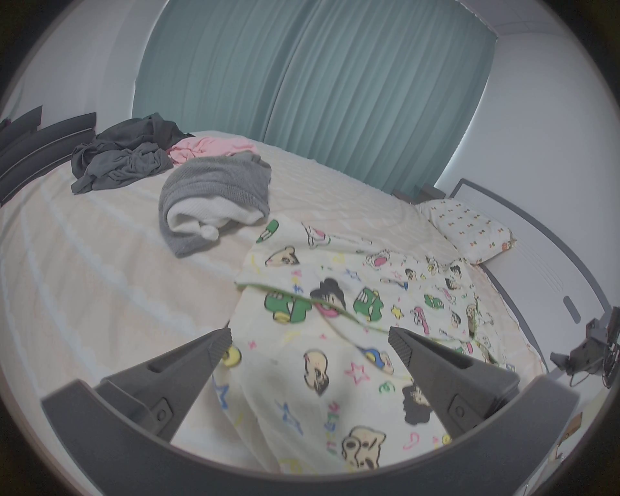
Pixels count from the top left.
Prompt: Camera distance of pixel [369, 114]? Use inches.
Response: approx. 43.3in

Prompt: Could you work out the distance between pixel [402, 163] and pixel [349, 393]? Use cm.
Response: approx. 175.1cm

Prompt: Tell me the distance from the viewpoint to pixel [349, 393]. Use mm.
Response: approx. 120mm

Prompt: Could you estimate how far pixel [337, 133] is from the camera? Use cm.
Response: approx. 121.8cm

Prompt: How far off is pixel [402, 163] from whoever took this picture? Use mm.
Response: approx. 1348mm

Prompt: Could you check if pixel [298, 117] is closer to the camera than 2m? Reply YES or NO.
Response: YES

